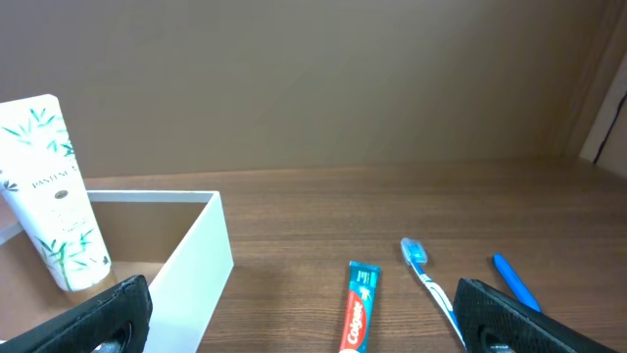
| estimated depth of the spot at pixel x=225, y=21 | 20.1 inches |
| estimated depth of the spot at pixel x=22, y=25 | 19.9 inches |
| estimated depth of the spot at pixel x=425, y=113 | 23.2 inches |
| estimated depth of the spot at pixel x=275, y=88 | 22.1 inches |
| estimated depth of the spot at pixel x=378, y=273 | 13.8 inches |
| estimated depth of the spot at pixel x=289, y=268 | 14.8 inches |
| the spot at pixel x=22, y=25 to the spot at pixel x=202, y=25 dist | 11.2 inches |
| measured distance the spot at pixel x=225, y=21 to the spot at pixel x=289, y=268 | 15.7 inches |
